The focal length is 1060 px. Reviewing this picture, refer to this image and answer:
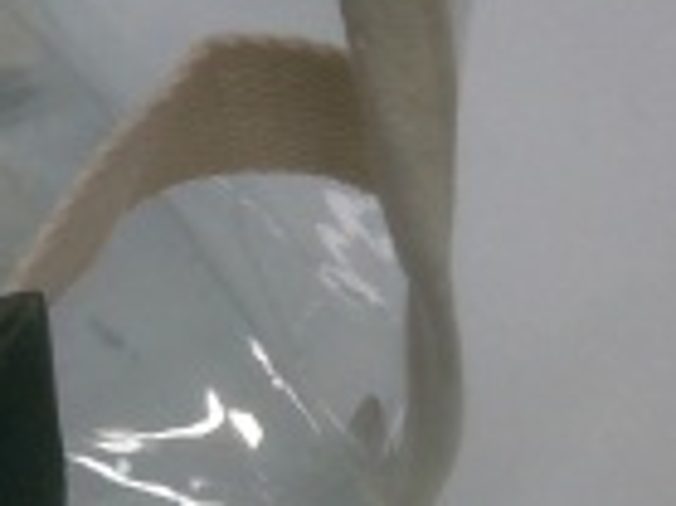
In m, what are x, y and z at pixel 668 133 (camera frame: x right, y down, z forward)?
(0.121, -0.043, 0.383)

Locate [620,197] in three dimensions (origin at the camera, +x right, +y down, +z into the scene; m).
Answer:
(0.097, -0.019, 0.361)

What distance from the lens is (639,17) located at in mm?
408

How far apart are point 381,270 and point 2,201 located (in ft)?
0.380

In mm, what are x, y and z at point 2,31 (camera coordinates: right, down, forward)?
(-97, -64, 310)

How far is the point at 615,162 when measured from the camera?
36.8 cm

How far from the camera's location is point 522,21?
38.6 centimetres

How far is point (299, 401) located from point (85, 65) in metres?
0.120

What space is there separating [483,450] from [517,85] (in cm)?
13.6

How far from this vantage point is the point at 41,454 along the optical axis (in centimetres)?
9.4

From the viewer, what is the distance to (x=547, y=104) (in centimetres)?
37.1

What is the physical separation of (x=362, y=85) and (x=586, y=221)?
0.254 metres

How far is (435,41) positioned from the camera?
0.106 m

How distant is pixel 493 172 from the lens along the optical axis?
0.349 m

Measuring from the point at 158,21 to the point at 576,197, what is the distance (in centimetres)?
14.8

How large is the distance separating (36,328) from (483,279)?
246 millimetres

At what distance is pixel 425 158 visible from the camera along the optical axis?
118mm

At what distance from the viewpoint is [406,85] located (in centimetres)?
10.9
